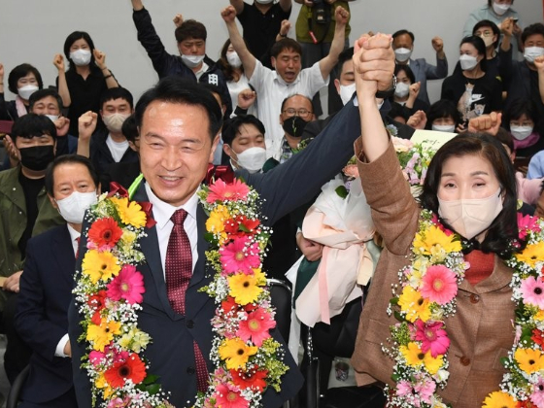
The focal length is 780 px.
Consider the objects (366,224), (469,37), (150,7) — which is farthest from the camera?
(150,7)

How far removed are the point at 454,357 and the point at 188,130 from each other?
1.20 metres

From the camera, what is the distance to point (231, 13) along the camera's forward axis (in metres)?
6.95

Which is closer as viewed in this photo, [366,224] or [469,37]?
[366,224]

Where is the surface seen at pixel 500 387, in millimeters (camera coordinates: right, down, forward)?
(801, 642, 2695)

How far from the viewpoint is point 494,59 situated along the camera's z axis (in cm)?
798

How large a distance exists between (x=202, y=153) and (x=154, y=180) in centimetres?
17

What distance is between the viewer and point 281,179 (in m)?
2.53

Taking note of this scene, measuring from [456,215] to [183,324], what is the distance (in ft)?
3.21

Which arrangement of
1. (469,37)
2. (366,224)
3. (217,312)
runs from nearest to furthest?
(217,312), (366,224), (469,37)

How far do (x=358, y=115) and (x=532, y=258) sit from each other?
2.94 feet

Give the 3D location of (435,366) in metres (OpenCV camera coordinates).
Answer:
(0.56, 0.55, 2.62)

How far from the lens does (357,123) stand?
2.38m

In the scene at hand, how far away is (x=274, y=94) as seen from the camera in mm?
7371

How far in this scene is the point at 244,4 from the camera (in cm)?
844

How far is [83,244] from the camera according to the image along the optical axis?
2626 millimetres

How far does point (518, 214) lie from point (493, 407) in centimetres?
73

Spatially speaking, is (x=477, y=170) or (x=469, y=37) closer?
(x=477, y=170)

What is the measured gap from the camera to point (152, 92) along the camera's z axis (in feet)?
8.25

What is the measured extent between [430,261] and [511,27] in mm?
5749

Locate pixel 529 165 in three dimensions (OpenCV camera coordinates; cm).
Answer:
(186, -28, 555)

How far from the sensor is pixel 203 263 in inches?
98.7

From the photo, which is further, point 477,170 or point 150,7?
point 150,7
